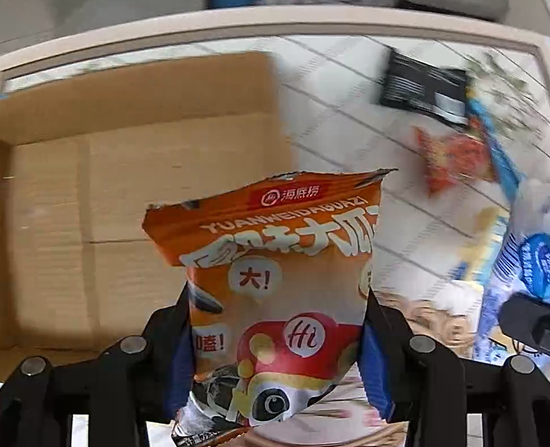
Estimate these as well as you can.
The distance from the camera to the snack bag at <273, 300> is 9.1cm.
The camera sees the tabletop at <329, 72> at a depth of 35.5cm.
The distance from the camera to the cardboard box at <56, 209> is 31.5cm.
